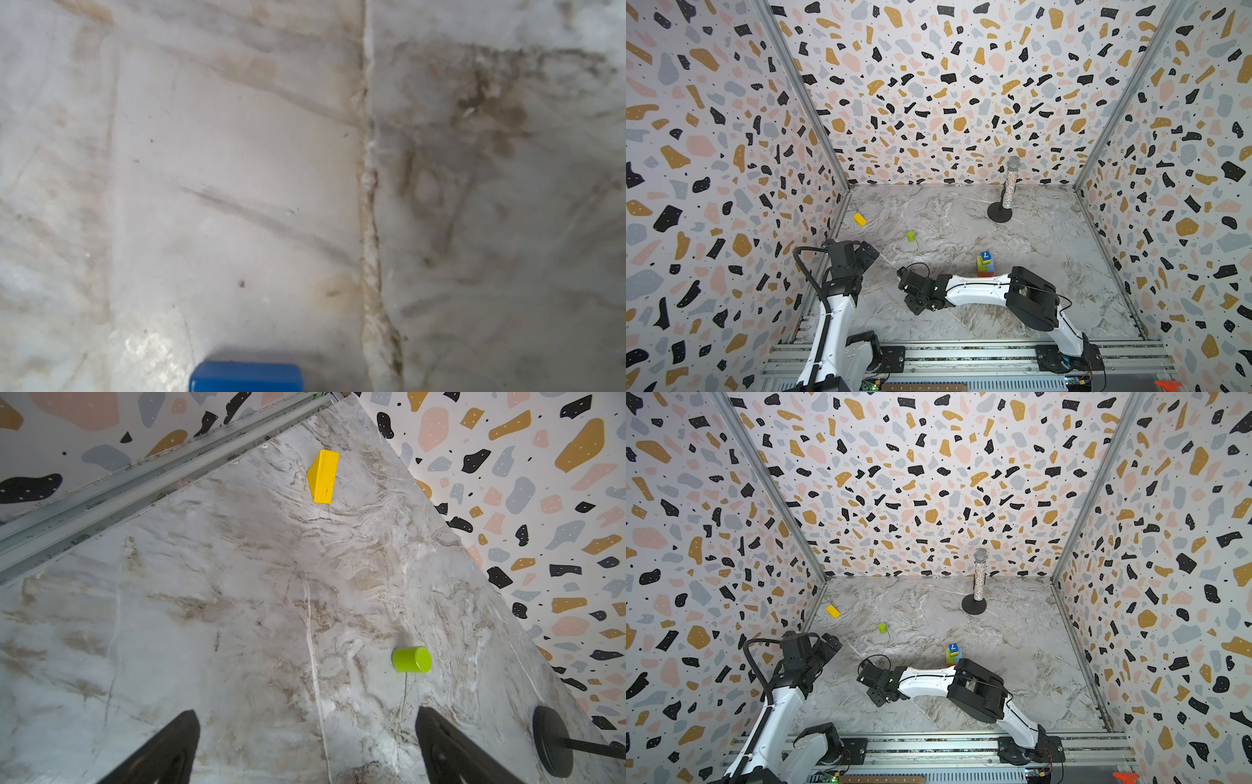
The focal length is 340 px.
[INFO] depth of the dark blue cube @ 244,384: 0.078m
[INFO] depth of the surface at 340,26: 0.114m
[INFO] depth of the surface at 169,61: 0.108m
[INFO] depth of the surface at 17,18: 0.106m
[INFO] depth of the surface at 285,288: 0.100m
[INFO] depth of the surface at 17,127: 0.100m
